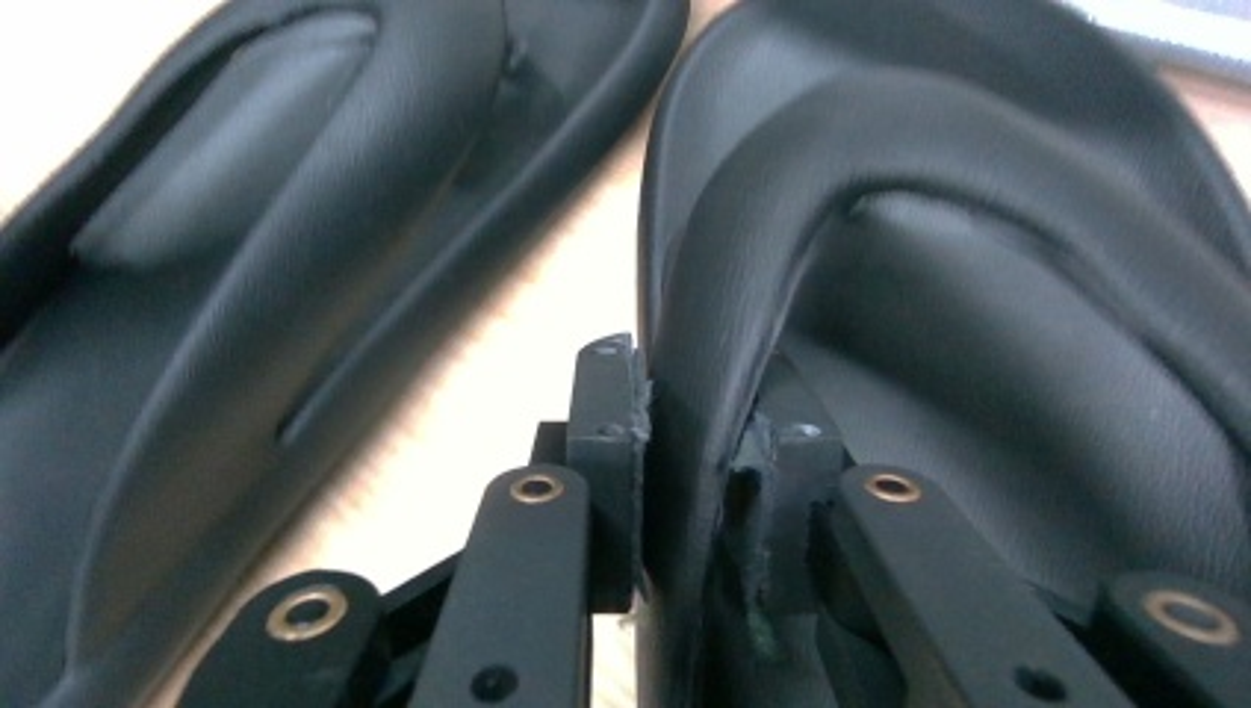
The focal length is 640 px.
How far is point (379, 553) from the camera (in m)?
0.15
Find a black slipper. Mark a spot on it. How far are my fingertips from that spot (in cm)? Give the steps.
Where the fingertips would meet: pixel (674, 390), depth ≈ 11.2 cm
Black slipper: pixel (255, 255), depth ≈ 11.1 cm
Ahead = object depth - fingertip depth = 11.1 - 11.2 = -0.1 cm
Right of the fingertips ≈ -7.3 cm
Down from the fingertips ≈ -2.4 cm
Total distance = √(ahead² + right² + down²) = √((-0.1)² + (-7.3)² + (-2.4)²) = 7.7 cm
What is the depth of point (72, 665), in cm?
12.6
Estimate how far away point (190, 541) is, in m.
0.13
